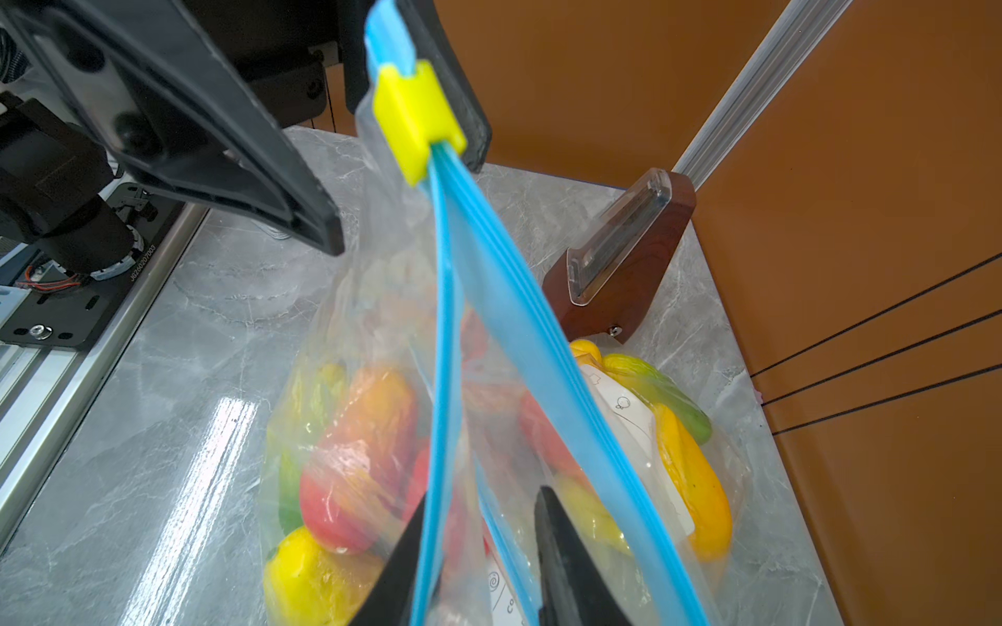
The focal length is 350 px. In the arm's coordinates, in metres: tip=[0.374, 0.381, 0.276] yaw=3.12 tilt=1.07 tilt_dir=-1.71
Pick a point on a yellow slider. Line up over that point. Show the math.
Yellow slider: pixel (416, 121)
Going straight down, the gripper lands at: (427, 541)
Offset right in the picture ≈ -0.031 m
Offset up in the picture ≈ 0.058 m
Picture right, in the arm's axes = (cos(yaw), sin(yaw)) = (cos(3.12), sin(3.12)) = (-1.000, 0.022)
Picture up, in the arm's axes = (-sin(yaw), cos(yaw)) = (-0.022, -1.000)
Move = offset right × picture right + offset up × picture up = -0.031 × (-1.000, 0.022) + 0.058 × (-0.022, -1.000) = (0.030, -0.059) m
New position = tip + move = (0.374, 0.381) + (0.030, -0.059) = (0.404, 0.322) m
Distance to move = √(0.030² + (-0.059)²) = 0.066 m
Already lined up (within 0.02 m)? 0.066 ≥ 0.02, so no
